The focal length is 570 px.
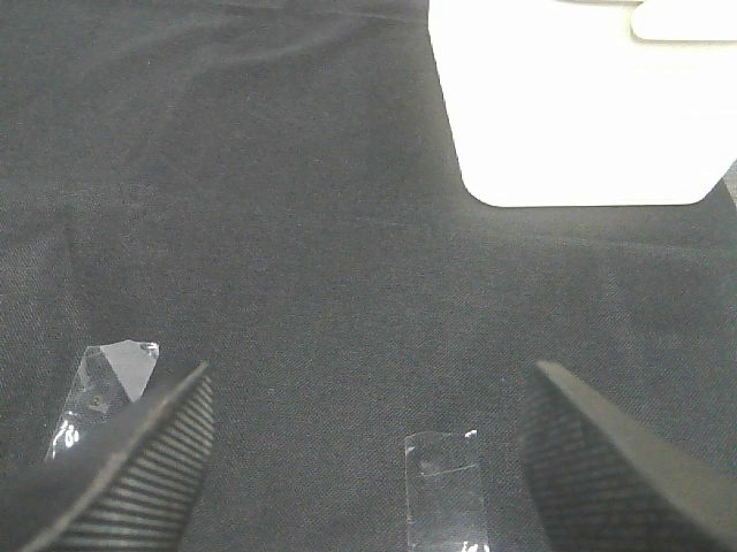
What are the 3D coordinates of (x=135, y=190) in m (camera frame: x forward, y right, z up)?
(0.448, -0.180, 0.051)

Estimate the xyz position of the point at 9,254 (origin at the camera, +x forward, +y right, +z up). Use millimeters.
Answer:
(386, -238, 1)

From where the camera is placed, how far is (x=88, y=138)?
47.1 cm

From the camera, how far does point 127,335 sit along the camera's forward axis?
0.373 m

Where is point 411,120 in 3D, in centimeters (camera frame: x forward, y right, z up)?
(51.9, 3.9, 12.3)

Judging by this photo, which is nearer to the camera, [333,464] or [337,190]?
[333,464]

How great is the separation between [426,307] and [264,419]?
0.131m

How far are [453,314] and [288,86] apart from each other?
0.908ft

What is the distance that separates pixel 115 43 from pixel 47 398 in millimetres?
361

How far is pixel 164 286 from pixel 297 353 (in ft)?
0.351

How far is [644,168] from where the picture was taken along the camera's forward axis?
0.438 m

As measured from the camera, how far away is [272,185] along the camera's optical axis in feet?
1.511

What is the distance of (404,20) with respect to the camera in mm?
621

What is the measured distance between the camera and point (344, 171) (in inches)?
18.69

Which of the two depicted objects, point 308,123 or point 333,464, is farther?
point 308,123

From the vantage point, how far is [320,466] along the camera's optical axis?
1.100ft

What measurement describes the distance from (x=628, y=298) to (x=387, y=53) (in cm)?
33.2

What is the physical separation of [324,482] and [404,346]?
9.9cm

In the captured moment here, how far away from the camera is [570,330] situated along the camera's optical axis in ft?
1.295

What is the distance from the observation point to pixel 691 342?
1.295ft
